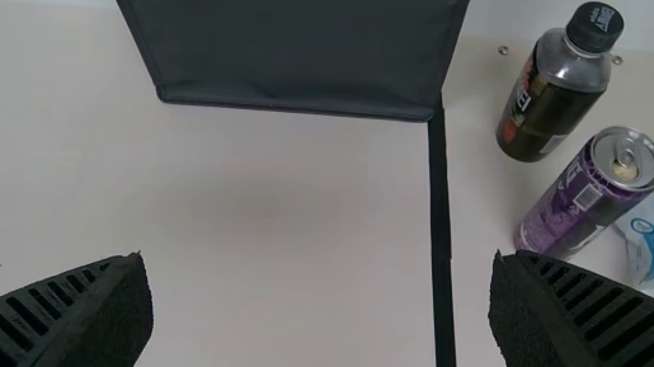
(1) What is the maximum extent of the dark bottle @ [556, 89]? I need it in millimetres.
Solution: It comes to about 165 mm.
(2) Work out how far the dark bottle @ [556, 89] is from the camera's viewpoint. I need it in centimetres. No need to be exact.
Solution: Somewhere near 43 cm.
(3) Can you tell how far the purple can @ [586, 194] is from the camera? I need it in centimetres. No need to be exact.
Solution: It's about 37 cm away.
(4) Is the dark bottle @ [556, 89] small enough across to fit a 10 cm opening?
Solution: Yes.
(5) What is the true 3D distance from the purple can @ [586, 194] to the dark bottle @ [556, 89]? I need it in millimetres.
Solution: About 116 mm.
